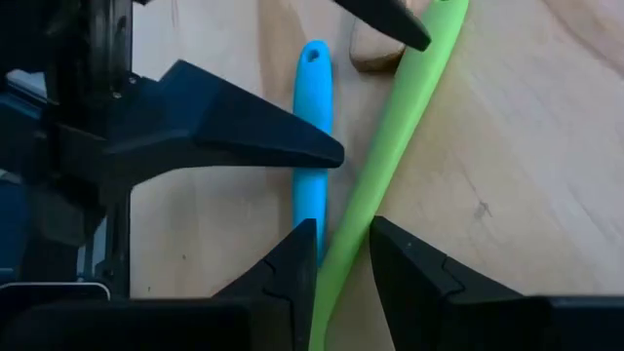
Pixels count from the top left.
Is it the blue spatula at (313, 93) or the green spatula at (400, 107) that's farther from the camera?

the blue spatula

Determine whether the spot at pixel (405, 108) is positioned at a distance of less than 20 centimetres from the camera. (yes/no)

yes

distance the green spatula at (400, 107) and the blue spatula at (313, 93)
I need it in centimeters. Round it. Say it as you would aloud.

four centimetres

